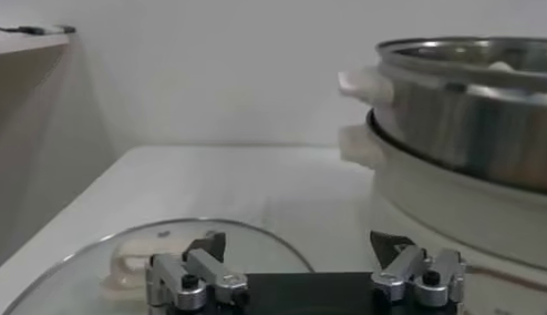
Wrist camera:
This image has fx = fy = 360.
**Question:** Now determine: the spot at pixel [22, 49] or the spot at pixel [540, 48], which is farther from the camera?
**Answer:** the spot at pixel [22, 49]

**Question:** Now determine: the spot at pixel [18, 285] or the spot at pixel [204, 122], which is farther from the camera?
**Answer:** the spot at pixel [204, 122]

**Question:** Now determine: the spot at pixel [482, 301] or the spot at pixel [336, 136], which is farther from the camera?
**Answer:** the spot at pixel [336, 136]

